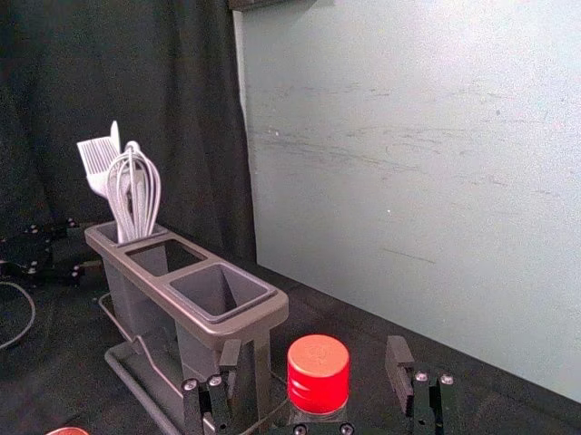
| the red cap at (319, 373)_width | 0.029 m |
